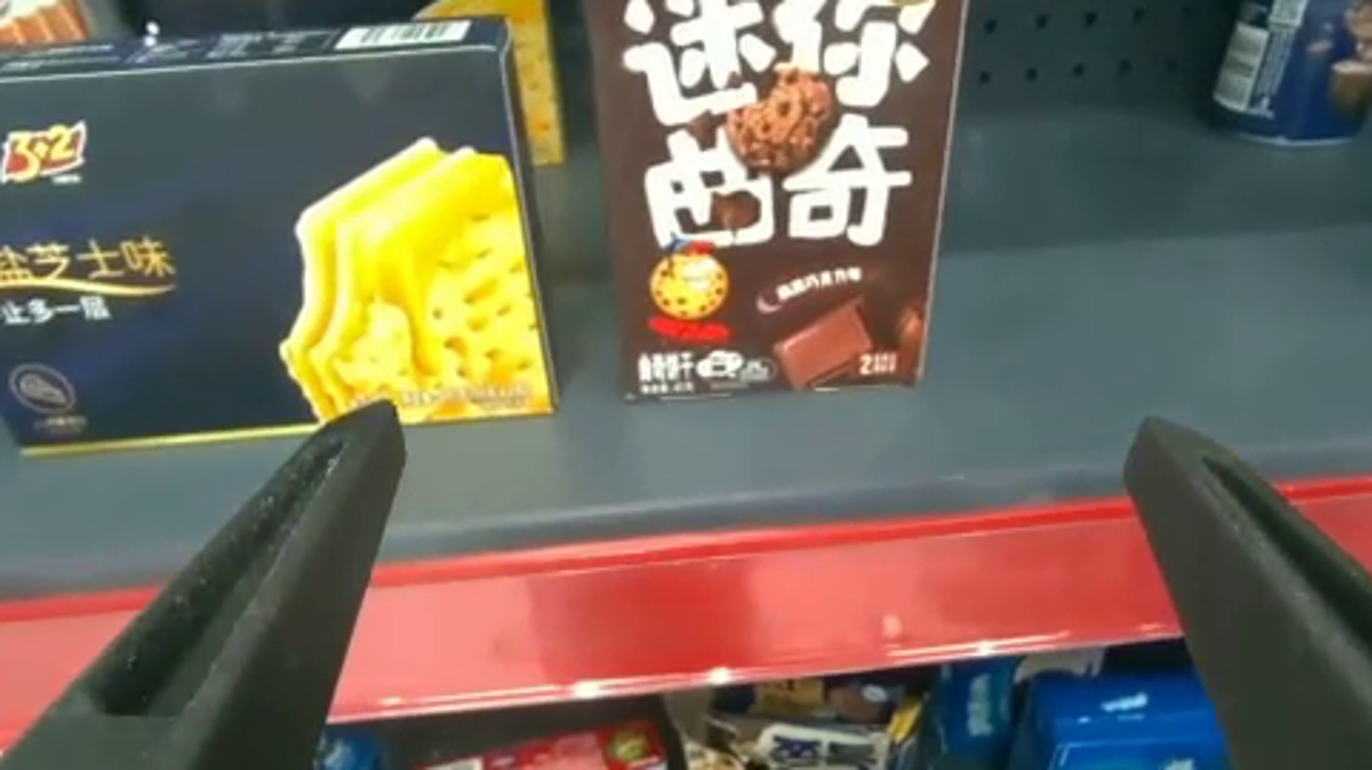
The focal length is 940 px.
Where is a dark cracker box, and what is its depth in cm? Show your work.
Position in the image: (206, 243)
Opposite edges: (158, 37), (191, 444)
Size in the image = √((191 − 158)² + (444 − 37)²) = 408 px
Real size ≈ 11.1 cm
Depth = focal length × real size / size in the image = 940 × 11.1 / 408 = 25.6 cm
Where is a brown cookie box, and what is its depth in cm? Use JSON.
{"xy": [771, 172], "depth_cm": 23.9}
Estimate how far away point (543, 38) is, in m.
0.400
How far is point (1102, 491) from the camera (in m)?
0.253
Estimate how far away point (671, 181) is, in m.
0.239
